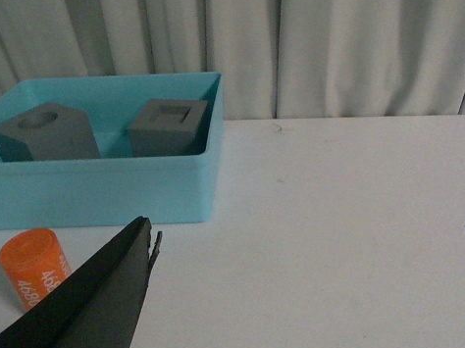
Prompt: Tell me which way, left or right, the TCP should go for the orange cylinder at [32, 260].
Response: Left

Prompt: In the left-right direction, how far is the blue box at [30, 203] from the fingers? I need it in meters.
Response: Left: 0.277 m

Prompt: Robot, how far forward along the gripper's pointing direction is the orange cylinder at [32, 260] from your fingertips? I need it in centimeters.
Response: ~15.4 cm

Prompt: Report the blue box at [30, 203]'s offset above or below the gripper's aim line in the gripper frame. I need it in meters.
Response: Down: 0.227 m

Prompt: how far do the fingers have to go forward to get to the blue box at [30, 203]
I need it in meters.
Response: ~0.271 m

